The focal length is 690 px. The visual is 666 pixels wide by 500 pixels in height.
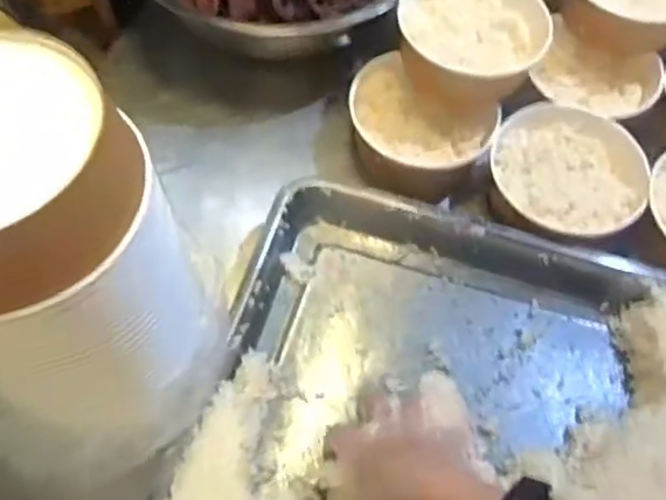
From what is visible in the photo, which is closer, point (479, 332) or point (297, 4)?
point (479, 332)

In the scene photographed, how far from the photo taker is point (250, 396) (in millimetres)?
608

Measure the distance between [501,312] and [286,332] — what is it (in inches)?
8.24

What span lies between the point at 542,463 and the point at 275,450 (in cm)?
22.9

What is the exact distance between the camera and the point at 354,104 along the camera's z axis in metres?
0.738

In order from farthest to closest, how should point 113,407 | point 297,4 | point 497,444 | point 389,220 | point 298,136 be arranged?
point 298,136 > point 297,4 > point 389,220 > point 497,444 > point 113,407

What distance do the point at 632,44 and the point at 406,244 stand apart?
0.370 metres

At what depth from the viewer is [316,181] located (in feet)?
2.237

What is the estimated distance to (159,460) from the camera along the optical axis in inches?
21.64

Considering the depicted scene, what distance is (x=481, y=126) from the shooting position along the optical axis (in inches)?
28.74

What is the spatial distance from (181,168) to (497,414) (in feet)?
1.537

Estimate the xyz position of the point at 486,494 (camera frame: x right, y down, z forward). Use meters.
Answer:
(0.103, 0.163, 0.462)

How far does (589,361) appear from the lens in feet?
2.103

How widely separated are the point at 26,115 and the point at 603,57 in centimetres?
66.5

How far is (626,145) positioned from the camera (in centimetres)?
71.4

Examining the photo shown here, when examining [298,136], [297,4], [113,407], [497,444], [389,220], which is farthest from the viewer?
[298,136]

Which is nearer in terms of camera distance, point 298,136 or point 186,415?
point 186,415

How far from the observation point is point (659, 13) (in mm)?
757

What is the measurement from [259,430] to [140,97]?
439mm

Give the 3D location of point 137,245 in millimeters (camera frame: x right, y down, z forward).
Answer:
(-147, -4, 520)

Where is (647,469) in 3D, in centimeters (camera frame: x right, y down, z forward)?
(25.6, 17.8, 55.9)

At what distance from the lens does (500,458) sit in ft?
1.969

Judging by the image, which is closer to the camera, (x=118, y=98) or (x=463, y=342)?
(x=463, y=342)
